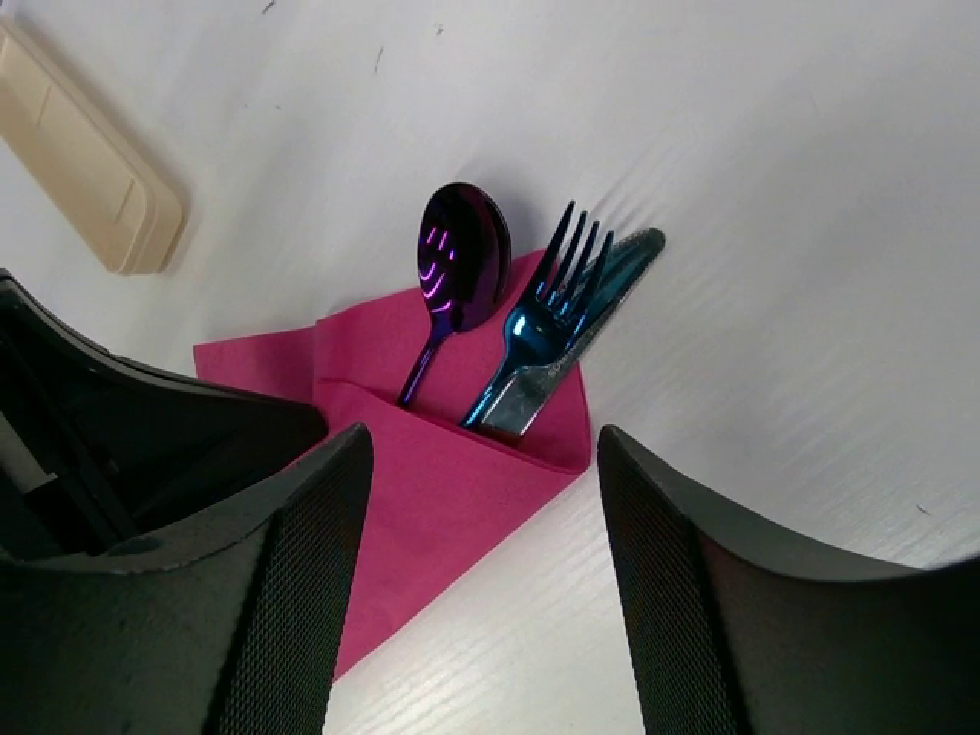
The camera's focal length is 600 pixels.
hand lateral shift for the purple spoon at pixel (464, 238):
left: 0.006m
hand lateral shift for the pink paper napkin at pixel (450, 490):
left: 0.013m
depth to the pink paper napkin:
0.226m
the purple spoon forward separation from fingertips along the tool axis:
0.071m
